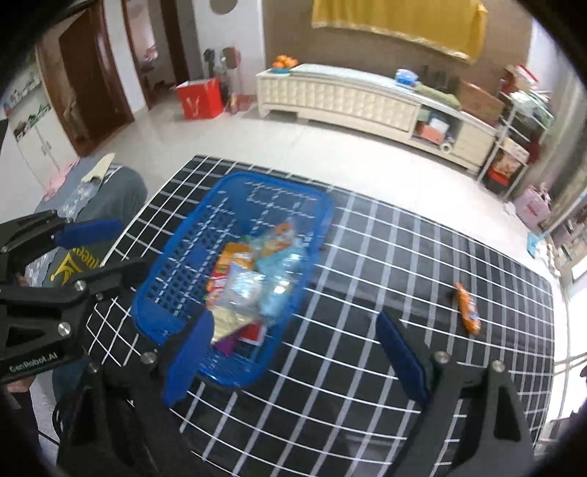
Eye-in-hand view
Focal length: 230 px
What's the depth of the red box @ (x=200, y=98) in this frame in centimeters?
143.7 cm
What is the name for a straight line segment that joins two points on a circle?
It is called a chord.
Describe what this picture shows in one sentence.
A black gripper reaches over a table with a black and white checked cloth, where a blue basket holds several packets and a small orange packet lies off to the right, with a cluttered room behind.
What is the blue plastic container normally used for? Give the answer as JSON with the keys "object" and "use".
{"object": "basket", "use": "holding and carrying small items"}
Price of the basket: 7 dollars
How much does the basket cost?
7 dollars
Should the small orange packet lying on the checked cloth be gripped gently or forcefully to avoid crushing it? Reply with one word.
Gently
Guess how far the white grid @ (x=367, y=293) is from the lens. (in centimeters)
34.7 cm
